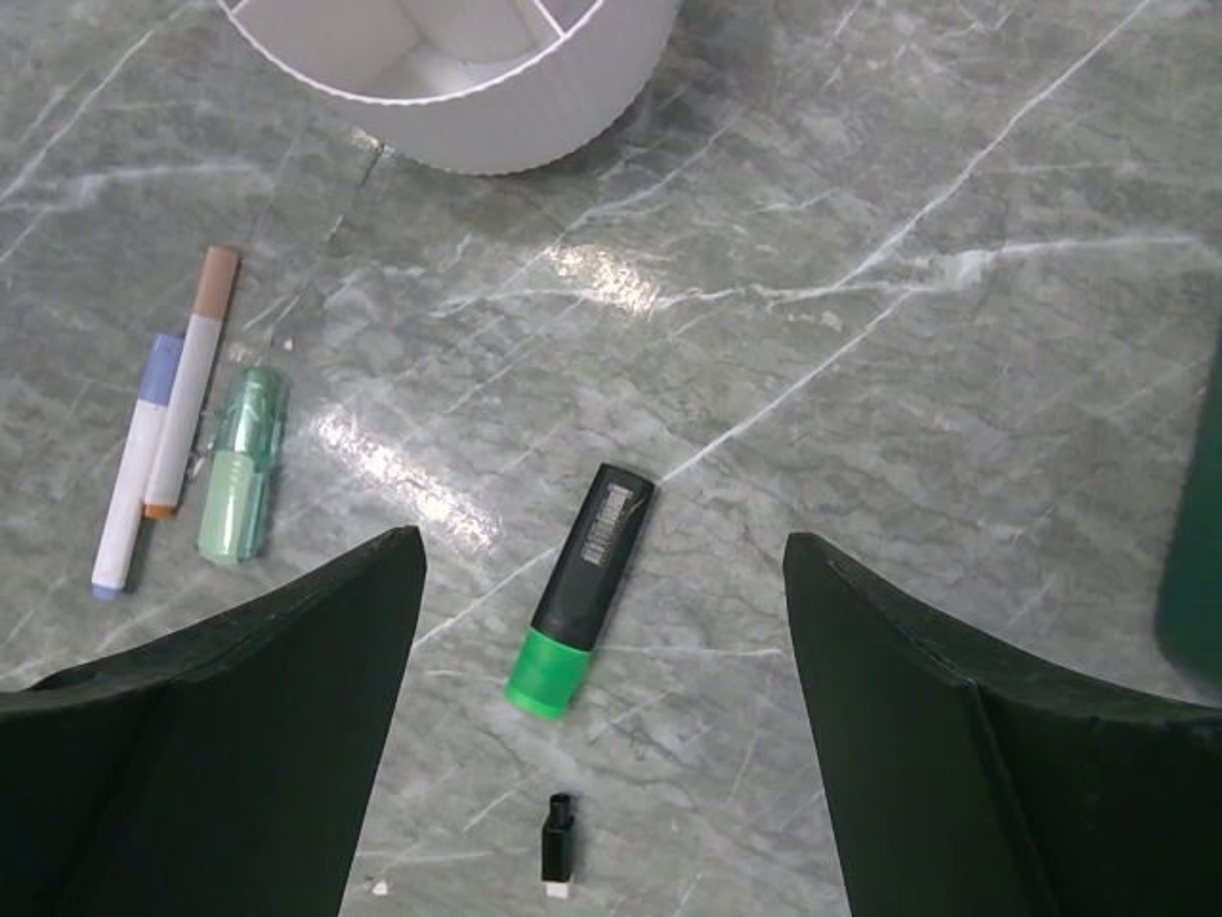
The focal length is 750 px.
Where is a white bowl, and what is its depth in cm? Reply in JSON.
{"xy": [482, 109], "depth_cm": 22.5}
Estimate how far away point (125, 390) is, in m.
0.340
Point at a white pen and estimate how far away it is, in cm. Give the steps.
Pixel: (125, 514)
Edge pixels: (103, 599), (167, 335)
Span in the image = √((167 - 103)² + (599 - 335)²) = 272 px
Actual span ≈ 12.2 cm
Depth = focal length × actual span / span in the image = 750 × 12.2 / 272 = 33.6 cm
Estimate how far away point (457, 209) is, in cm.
31.5
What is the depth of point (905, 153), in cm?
29.0
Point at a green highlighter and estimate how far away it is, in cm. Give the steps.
Pixel: (243, 449)
Edge pixels: (227, 565), (260, 367)
Span in the image = √((260 - 227)² + (565 - 367)²) = 201 px
Actual span ≈ 8.6 cm
Depth = focal length × actual span / span in the image = 750 × 8.6 / 201 = 32.1 cm
